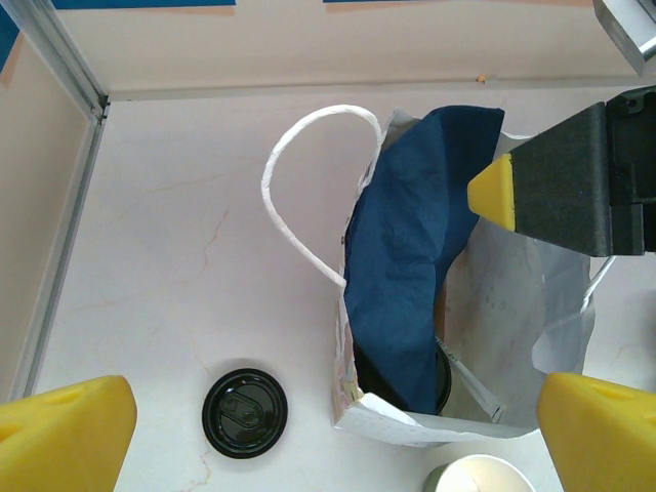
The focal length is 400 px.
between the blue tissue paper at (410, 256) and the white gift bag at (513, 297), the one farther from the fingertips is the white gift bag.
To line the loose black lid up with the gripper, the robot's other arm would have to move it in this image to the right.
The vertical direction in the picture that takes the lidless cup to the white gift bag at (513, 297) is up.
Considering only the image's vertical axis, the way the loose black lid lies from the blue tissue paper at (410, 256) is down.
Which way the loose black lid moves to reach the lidless cup, left or right in the image: right.
The side of the image the loose black lid must move toward to reach the takeout coffee is the right.
Along the image's vertical axis, the blue tissue paper at (410, 256) is displaced from the takeout coffee in this direction: up.
